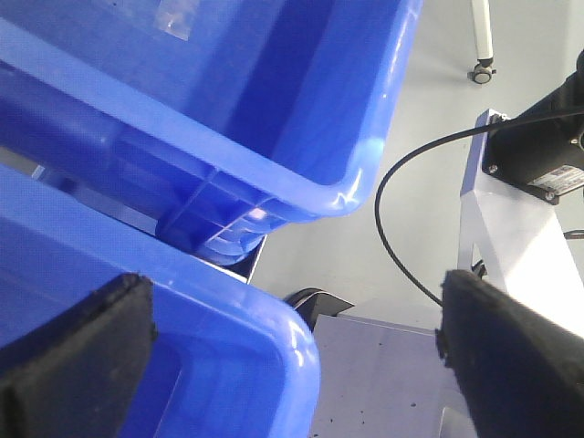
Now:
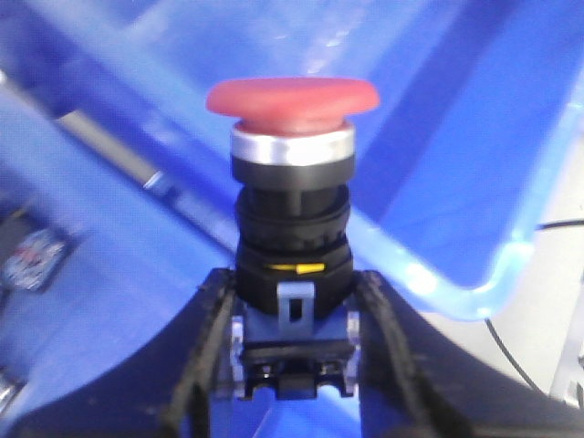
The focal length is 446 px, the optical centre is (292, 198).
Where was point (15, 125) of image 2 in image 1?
out of view
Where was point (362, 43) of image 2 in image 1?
out of view
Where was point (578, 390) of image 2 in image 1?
hidden
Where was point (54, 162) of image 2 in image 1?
out of view
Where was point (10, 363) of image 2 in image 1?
out of view
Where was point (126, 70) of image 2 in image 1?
out of view
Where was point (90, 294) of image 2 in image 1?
out of view
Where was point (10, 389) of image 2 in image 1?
out of view
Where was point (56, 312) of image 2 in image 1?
out of view
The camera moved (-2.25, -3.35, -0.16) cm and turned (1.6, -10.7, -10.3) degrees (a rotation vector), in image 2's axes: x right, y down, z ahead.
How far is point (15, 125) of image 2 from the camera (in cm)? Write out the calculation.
In image 1: out of view, so can't triangulate
Depth by eye: about 16.7 cm
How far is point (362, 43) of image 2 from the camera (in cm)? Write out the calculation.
In image 1: out of view, so can't triangulate
Depth by eye: about 43.3 cm
